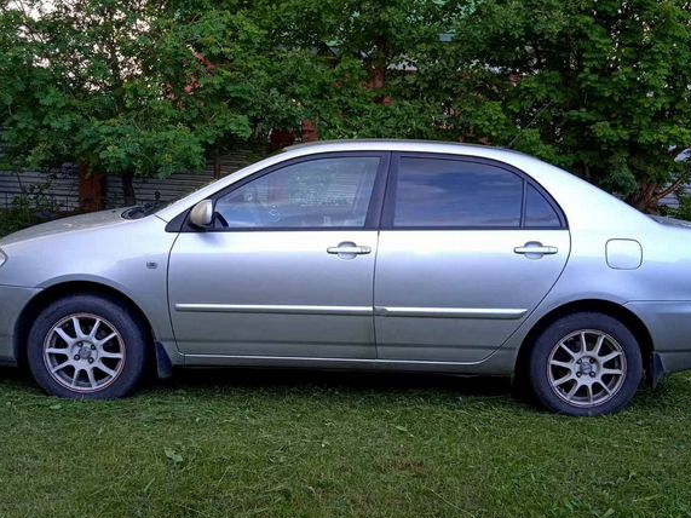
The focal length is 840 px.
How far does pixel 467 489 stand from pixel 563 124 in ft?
23.7

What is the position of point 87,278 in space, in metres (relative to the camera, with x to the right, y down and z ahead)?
(-1.51, 0.12, 4.92)

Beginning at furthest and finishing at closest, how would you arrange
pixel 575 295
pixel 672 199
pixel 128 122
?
pixel 672 199 → pixel 128 122 → pixel 575 295

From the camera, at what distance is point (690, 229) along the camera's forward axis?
515 cm

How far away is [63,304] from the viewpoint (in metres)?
4.97

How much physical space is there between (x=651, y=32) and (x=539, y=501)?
7146mm

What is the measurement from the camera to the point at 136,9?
10.2 m

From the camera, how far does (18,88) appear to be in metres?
9.53

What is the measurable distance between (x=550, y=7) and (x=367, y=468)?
7001mm

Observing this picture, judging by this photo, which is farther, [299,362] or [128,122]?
[128,122]

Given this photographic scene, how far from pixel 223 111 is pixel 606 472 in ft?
22.8

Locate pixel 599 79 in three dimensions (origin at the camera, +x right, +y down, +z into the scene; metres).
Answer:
(2.88, -2.04, 9.61)

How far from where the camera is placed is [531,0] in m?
9.52

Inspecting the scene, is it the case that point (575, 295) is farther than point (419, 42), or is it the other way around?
point (419, 42)

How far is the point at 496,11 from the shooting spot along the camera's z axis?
30.7ft

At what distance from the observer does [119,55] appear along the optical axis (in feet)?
33.4

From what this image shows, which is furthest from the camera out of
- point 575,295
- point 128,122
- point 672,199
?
point 672,199

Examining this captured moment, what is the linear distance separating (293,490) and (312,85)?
707 centimetres

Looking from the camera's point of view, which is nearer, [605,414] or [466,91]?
[605,414]

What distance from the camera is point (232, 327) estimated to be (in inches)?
196

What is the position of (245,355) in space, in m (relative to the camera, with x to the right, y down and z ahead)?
(-0.60, 0.57, 5.03)

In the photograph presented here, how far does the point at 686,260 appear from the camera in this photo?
4936 millimetres

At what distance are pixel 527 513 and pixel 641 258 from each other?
6.44 feet
